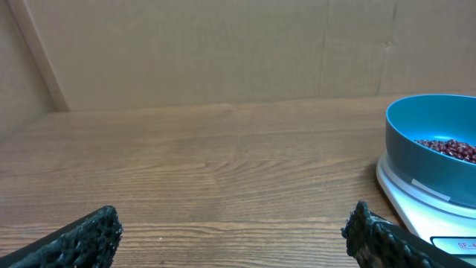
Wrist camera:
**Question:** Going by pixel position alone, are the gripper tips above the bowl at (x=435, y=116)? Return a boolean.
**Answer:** False.

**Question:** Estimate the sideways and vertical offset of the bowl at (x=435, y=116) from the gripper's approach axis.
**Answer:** You'd move 274 mm right and 51 mm down.

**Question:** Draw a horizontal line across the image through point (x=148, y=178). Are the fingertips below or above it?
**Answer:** The fingertips appear below point (x=148, y=178) in the image.

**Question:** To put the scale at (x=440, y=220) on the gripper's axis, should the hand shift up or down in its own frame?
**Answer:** You'd move down.

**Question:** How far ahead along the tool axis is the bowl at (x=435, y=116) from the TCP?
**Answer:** 240 mm ahead.

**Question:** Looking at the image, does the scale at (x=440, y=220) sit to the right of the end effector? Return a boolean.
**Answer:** True

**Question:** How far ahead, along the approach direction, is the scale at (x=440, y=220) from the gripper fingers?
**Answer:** I'd say 115 mm.

